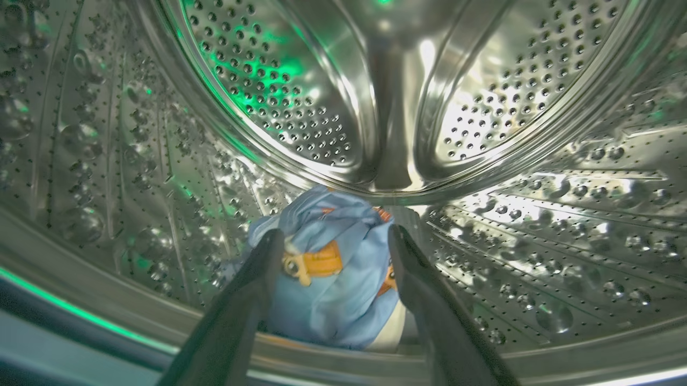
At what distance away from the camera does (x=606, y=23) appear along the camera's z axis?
215mm

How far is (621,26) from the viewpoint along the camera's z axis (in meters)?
0.213
